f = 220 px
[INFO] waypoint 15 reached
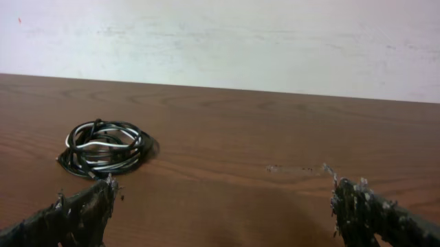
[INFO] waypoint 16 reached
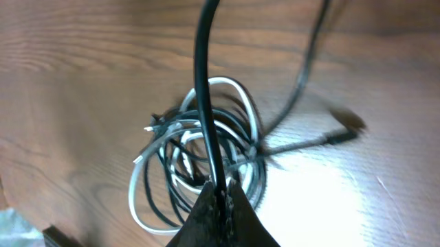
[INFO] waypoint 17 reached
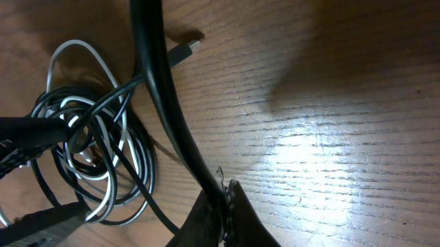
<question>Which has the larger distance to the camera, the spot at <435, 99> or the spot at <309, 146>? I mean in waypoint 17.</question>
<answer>the spot at <309, 146></answer>
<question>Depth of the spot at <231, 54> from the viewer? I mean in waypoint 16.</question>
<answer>approx. 8.0 inches</answer>
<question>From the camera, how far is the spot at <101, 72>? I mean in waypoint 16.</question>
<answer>approx. 12.4 inches</answer>
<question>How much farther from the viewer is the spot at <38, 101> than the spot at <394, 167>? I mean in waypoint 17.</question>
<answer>approx. 3.3 inches</answer>
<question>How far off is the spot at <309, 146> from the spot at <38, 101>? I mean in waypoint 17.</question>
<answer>approx. 8.5 inches</answer>
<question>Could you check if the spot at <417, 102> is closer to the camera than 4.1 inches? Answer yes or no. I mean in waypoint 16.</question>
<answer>no</answer>
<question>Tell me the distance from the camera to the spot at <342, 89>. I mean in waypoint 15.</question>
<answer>approx. 22.6 inches</answer>
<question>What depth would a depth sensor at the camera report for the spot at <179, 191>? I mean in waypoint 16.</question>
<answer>approx. 10.6 inches</answer>
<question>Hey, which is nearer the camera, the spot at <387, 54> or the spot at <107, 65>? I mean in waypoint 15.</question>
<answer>the spot at <387, 54></answer>
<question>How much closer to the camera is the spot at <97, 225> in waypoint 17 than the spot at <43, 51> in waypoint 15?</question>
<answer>14.6 inches</answer>
